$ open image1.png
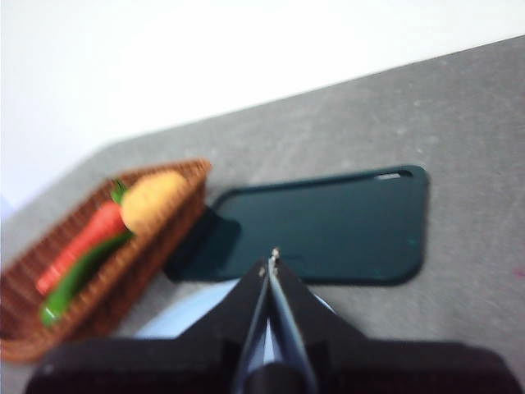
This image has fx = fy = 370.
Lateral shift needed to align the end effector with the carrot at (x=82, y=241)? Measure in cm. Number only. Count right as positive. -22.9
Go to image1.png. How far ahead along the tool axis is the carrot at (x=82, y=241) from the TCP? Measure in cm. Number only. 30.1
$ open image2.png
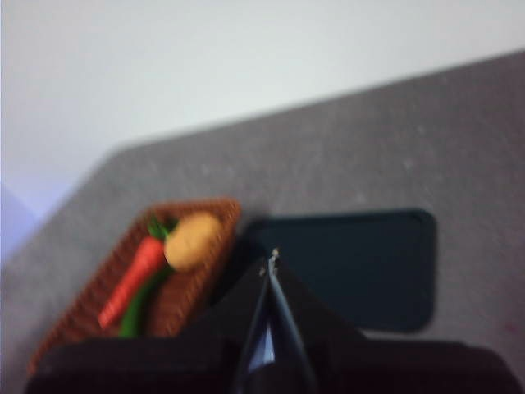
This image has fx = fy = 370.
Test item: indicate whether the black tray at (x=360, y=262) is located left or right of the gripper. right
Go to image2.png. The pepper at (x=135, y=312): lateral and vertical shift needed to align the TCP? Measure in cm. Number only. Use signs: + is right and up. (-16.8, -23.4)
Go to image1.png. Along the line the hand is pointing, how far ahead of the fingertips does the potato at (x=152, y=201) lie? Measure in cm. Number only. 30.2
